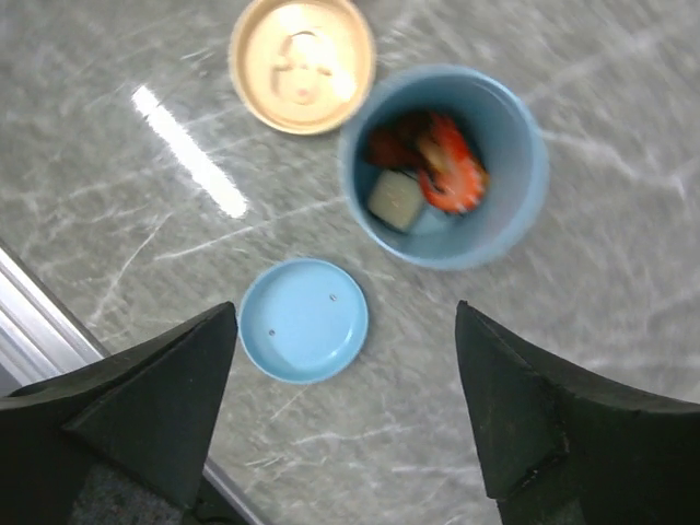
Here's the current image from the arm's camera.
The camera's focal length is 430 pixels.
How far is point (115, 228) from where the picture was taken? 15.9 inches
How far is point (532, 105) from where the picture was taken? 14.3 inches
How far is the blue cup at pixel (529, 186) from where the picture was taken? 9.1 inches
How far is point (335, 423) from where the picture was taken? 16.8 inches
How far is point (351, 443) from where the picture was taken? 16.9 inches
How far is point (490, 224) from where the picture was taken? 10.7 inches
How far back from the lens is point (654, 125)? 14.2 inches
For this image, determine the depth of point (629, 341). 15.6 inches
